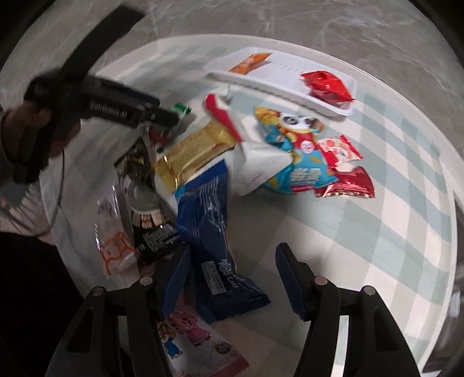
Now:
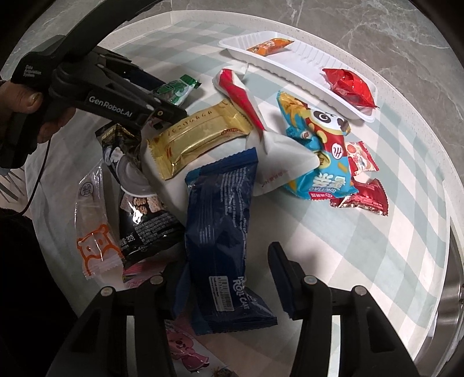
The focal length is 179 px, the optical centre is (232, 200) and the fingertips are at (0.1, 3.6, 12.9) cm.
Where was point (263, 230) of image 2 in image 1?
[253, 224]
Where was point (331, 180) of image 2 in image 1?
[306, 172]
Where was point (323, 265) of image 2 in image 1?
[314, 250]
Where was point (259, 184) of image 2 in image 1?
[244, 186]
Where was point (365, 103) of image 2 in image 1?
[342, 99]
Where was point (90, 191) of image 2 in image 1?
[107, 208]
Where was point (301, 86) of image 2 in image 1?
[281, 95]
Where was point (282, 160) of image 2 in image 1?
[258, 163]
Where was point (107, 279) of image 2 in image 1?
[126, 278]
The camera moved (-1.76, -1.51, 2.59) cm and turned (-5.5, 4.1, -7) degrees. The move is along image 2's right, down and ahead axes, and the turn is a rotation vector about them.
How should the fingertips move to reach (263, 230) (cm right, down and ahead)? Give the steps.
In image 1: (253, 224)
Lens distortion: small
Without the rotation = (253, 224) rotated by (5.5, -4.1, 7) degrees = (238, 208)
Disparity in x = 238 - 263 = -25 px
Pixels from centre = 238 - 232 = 6 px
Depth = (focal length × move right - pixels from centre × move ahead) / disparity = (179 × (-1.76) - 6 × 2.59) / (-25) = (-315.04 - 15.54) / (-25) = -330.58 / (-25) = 13.2 cm
Right of the camera = (x - centre x) × depth / focal length = (263 - 232) × 13.2 / 179 = 2.3 cm
Down from the camera = (y - centre y) × depth / focal length = (230 - 200) × 13.2 / 179 = 2.2 cm
Offset = (right, down, depth) - fingertips = (2.3, 2.2, 13.2) - (0.1, 3.6, 12.9) = (2.2, -1.4, 0.3) cm
Between the fingers? maybe
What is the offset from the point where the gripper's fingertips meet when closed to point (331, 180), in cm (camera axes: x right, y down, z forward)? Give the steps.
In image 1: (306, 172)
Lens distortion: too large to triangulate
Estimated depth ≈ 12.0 cm
Right of the camera ≈ 7.4 cm
Down from the camera ≈ -1.5 cm
Offset = (right, down, depth) - fingertips = (7.4, -1.5, 12.0) - (0.1, 3.6, 12.9) = (7.3, -5.1, -0.9) cm
Between the fingers? no
